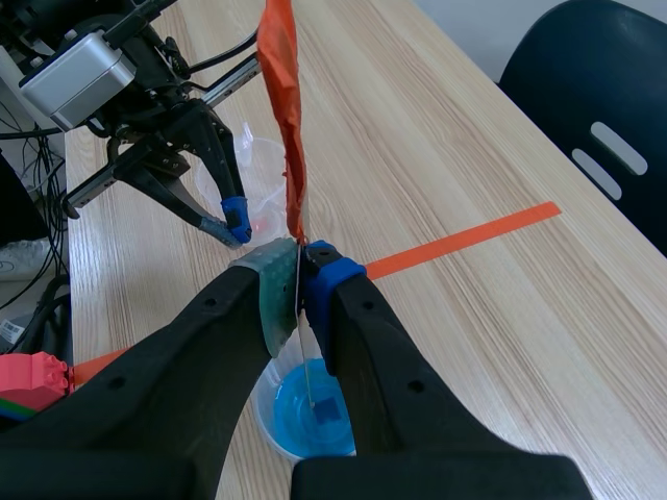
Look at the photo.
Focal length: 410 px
- nearer item, the spot at (22, 338) vs the spot at (28, 410): the spot at (28, 410)
- nearer item, the spot at (192, 284) vs the spot at (162, 54): the spot at (162, 54)
- nearer item, the spot at (121, 399) vs the spot at (474, 307): the spot at (121, 399)
